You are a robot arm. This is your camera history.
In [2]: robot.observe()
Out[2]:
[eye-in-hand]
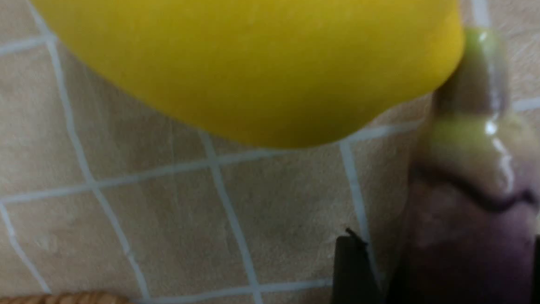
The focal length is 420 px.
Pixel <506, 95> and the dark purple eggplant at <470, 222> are 1.1 inches apart.
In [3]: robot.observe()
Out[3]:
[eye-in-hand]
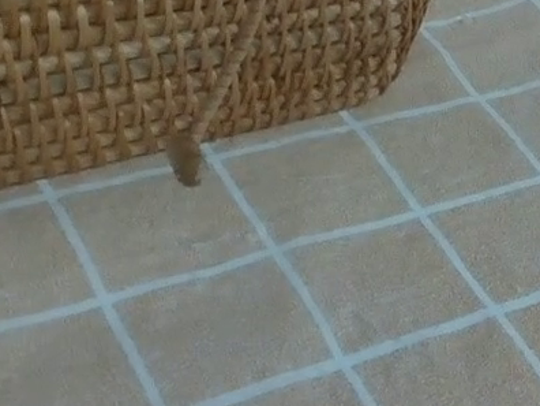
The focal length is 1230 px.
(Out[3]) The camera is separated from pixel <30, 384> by 11.3 inches.
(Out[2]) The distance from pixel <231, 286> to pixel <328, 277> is 1.3 inches.
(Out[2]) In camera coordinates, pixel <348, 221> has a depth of 5.0 inches.
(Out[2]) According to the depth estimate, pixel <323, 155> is 4.9 inches from the camera.
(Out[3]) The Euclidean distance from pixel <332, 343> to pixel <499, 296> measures 2.0 inches.
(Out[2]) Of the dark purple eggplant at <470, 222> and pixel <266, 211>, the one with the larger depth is pixel <266, 211>.
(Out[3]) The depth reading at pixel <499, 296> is 13.0 inches.
